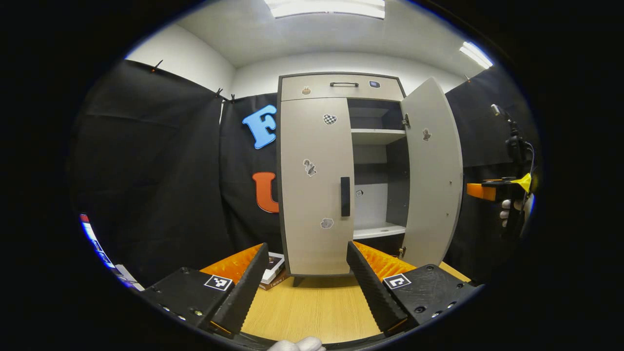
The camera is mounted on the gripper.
> The point at 426,222 closer than the point at 401,187?
Yes.
> How far does the point at 358,121 lie from the point of view of this shot?
Roughly 71.9 cm.
> From the viewpoint of this shot, is the point at 224,145 under 39 cm away?
No.
> Work out how far the point at 419,225 is from the camera's viewpoint.
Looks like 42.7 cm.
